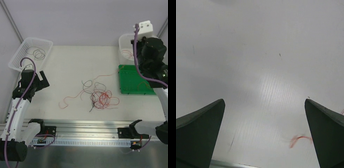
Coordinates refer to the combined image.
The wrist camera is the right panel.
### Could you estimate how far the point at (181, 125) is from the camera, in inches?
3.1 in, roughly.

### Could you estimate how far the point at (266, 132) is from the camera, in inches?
12.8 in, roughly.

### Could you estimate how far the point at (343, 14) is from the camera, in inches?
13.4 in, roughly.

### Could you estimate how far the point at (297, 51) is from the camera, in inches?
12.8 in, roughly.

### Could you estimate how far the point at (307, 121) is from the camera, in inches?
13.4 in, roughly.

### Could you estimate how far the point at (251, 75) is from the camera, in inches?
12.2 in, roughly.

